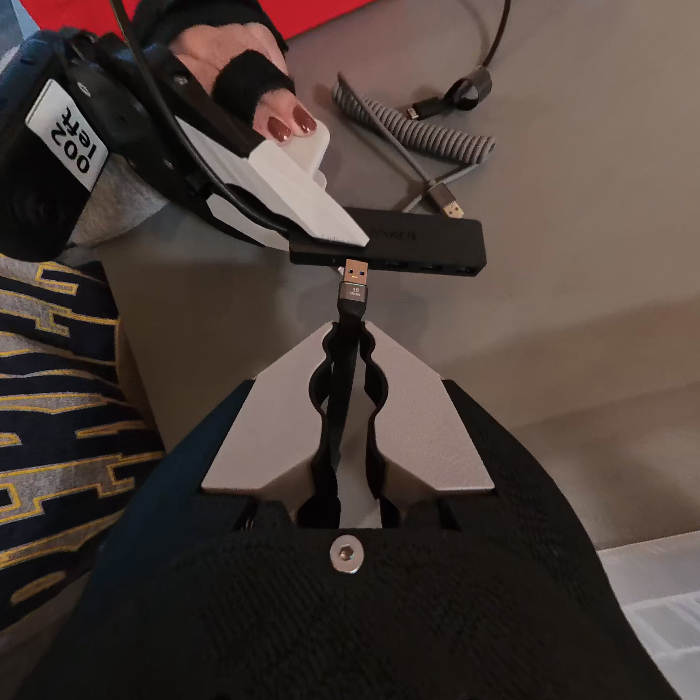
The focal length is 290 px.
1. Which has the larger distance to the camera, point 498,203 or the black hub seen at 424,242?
point 498,203
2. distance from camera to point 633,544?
Somewhere near 16.9cm.
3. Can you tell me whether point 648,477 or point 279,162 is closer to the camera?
That's point 279,162.
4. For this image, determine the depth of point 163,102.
That's 12.3cm.
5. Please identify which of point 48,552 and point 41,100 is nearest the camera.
That's point 41,100.
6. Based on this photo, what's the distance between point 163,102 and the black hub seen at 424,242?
The distance is about 13.2cm.
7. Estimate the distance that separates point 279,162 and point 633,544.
They're about 28.0cm apart.
